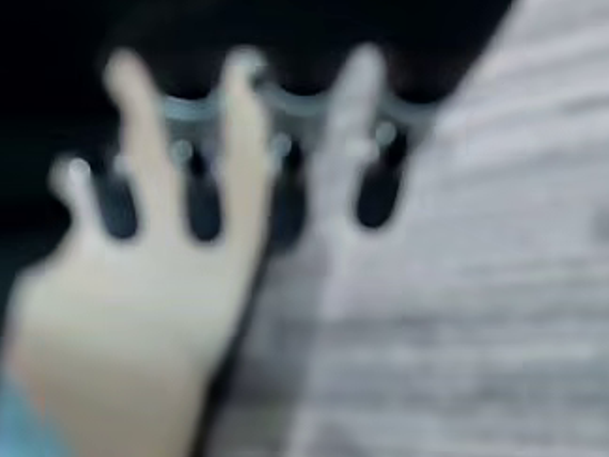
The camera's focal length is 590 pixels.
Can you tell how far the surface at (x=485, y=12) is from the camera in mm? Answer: 87 mm
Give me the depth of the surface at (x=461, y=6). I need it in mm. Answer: 85 mm
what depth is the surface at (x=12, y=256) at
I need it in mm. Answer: 72 mm
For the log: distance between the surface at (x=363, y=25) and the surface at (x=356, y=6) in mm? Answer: 5 mm
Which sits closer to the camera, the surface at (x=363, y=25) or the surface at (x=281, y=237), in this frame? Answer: The surface at (x=363, y=25)
